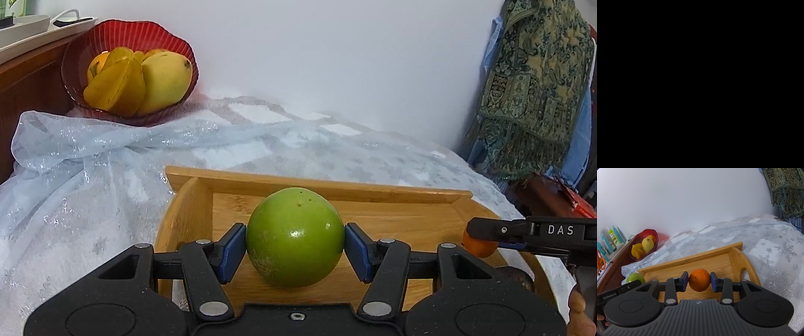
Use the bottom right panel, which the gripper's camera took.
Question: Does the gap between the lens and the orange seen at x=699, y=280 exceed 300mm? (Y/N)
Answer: N.

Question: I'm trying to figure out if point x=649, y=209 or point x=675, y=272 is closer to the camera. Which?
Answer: Point x=675, y=272.

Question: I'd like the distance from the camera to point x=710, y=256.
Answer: 247mm.

